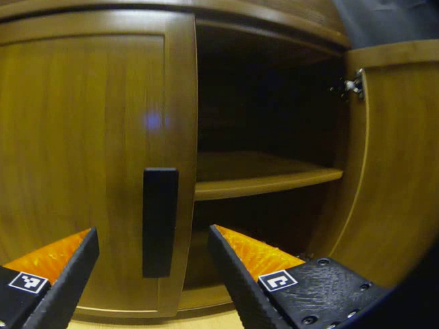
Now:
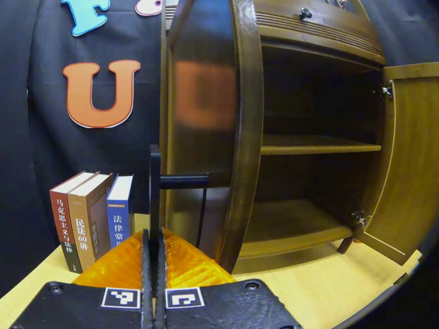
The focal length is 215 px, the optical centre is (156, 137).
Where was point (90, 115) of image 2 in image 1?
out of view
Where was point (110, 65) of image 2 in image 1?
hidden
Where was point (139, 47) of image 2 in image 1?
hidden
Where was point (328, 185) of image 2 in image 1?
[262, 215]
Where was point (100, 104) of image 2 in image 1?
out of view
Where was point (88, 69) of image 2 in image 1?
out of view
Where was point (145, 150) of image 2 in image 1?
hidden
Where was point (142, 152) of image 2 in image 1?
hidden
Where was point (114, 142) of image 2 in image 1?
hidden
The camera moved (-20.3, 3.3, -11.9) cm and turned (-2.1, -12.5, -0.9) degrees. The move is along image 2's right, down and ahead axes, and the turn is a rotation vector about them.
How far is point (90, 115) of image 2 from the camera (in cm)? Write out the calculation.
Same point in image 1: out of view, so can't triangulate
Estimated depth ~ 78.2 cm
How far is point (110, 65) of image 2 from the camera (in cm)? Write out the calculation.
Same point in image 1: hidden, so can't triangulate
Estimated depth ~ 76.3 cm
